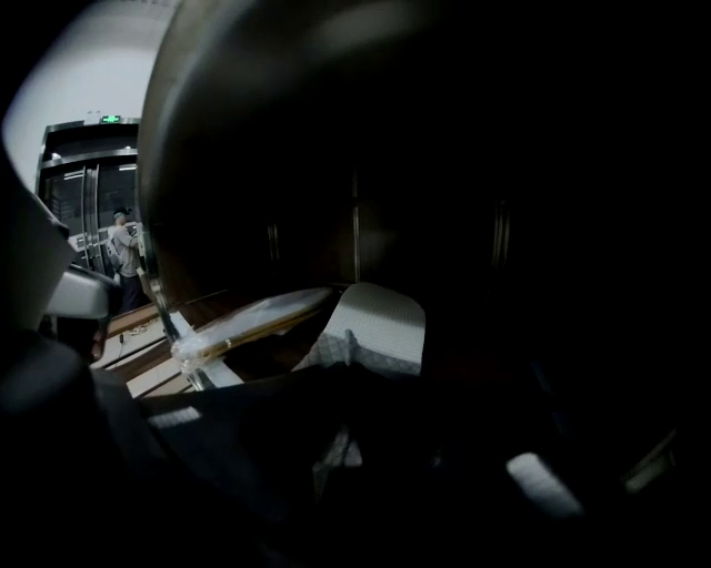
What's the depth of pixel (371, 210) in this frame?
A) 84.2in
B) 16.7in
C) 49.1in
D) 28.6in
B
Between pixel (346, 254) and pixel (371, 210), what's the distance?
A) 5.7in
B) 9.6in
A
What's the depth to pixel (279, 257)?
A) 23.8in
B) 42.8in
A
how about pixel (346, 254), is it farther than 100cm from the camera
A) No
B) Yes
A
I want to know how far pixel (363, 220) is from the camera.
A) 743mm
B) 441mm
B
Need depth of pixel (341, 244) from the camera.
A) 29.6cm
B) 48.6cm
B
